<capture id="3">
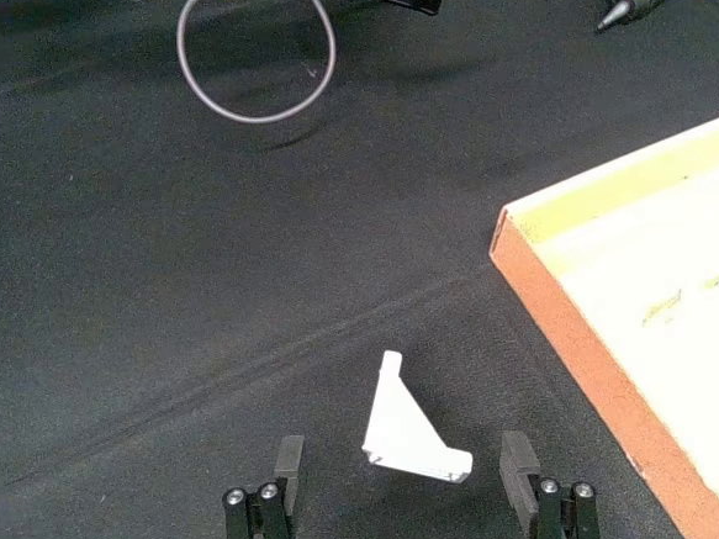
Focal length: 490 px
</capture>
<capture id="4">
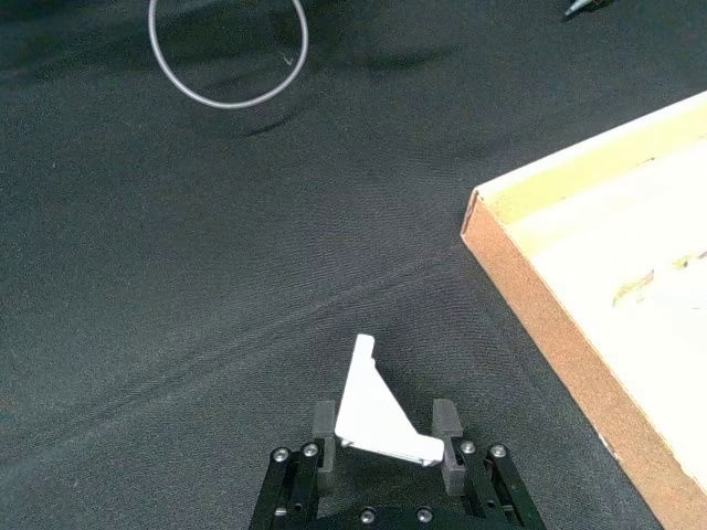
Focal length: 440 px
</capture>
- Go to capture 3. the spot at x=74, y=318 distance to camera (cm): 24.5
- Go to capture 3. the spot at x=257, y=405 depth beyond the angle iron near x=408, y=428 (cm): 4.1
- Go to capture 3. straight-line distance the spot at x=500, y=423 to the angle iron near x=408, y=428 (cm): 5.6
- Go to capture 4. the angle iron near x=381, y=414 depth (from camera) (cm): 15.9
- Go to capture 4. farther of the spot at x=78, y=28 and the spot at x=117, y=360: spot at x=78, y=28
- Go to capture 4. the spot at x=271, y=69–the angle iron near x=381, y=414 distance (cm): 24.6
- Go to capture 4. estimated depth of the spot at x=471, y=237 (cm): 22.3
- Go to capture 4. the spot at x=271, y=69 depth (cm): 29.9
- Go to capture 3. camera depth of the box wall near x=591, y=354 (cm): 20.1
